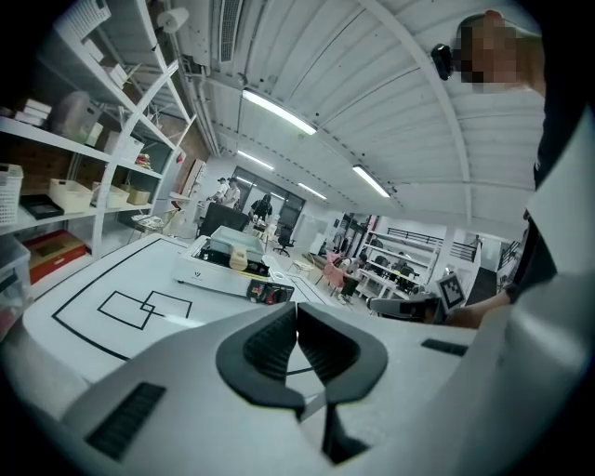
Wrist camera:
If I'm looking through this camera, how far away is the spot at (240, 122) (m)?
2.604 metres
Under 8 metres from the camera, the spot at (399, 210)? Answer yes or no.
yes
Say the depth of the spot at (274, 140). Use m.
3.057 metres
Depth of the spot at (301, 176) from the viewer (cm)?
442.6 centimetres
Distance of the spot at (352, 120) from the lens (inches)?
65.8 inches
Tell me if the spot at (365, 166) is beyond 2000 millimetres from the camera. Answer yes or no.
yes
